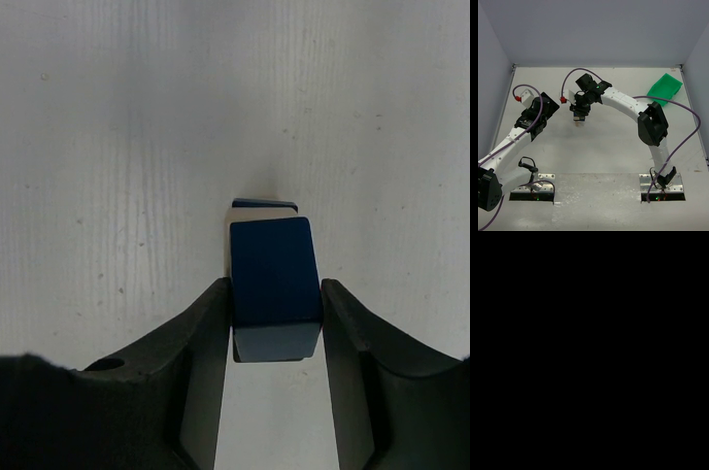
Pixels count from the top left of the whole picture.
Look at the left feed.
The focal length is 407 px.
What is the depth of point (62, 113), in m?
0.238
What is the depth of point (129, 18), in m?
0.235
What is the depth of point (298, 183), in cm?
25.4
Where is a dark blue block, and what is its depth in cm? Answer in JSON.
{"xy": [272, 278], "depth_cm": 13.6}
